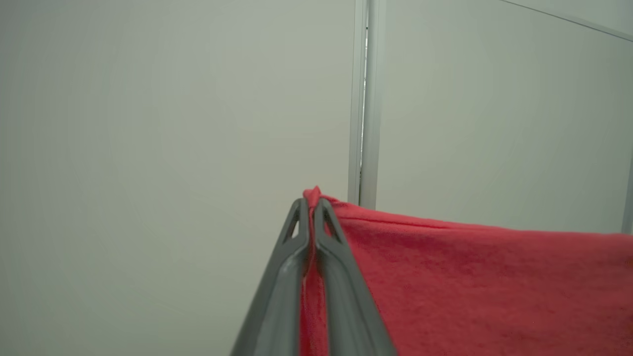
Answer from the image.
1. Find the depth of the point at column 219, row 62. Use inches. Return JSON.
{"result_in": 19.4}
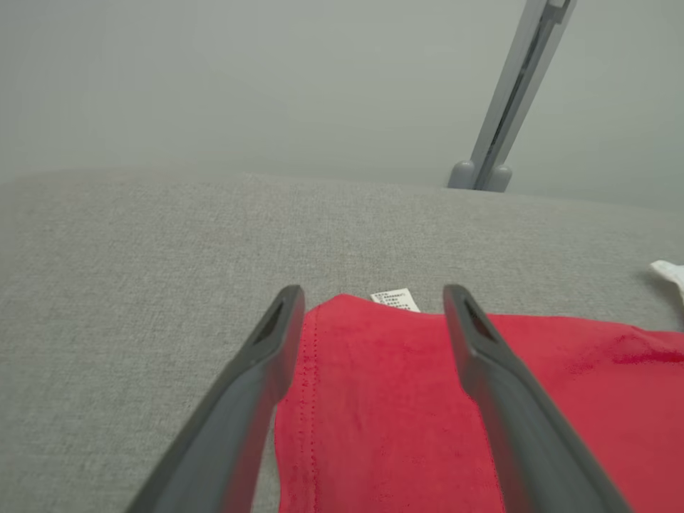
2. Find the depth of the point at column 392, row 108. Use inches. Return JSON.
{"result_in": 22.9}
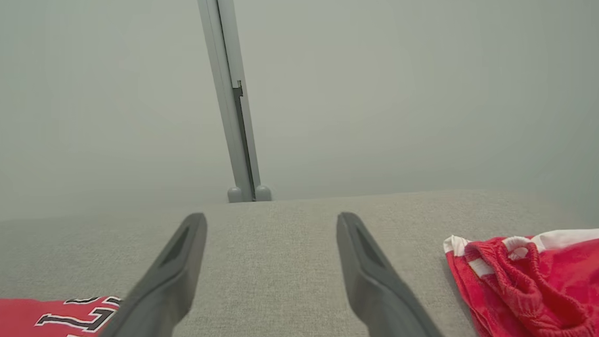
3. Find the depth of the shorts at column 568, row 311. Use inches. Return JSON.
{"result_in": 9.2}
